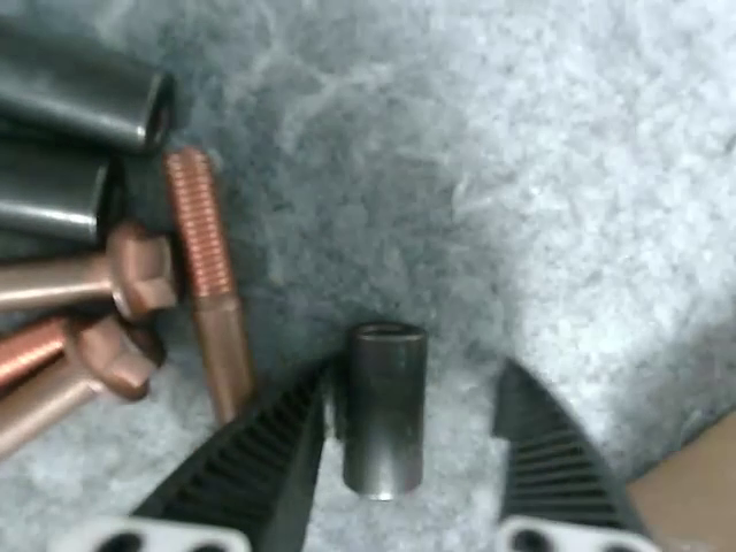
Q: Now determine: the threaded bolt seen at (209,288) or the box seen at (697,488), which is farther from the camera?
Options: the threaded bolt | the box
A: the box
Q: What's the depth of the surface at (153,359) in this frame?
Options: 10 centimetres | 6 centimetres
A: 10 centimetres
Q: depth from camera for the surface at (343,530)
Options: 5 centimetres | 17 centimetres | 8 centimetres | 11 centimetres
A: 11 centimetres
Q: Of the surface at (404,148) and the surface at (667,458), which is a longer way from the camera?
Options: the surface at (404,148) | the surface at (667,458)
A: the surface at (667,458)
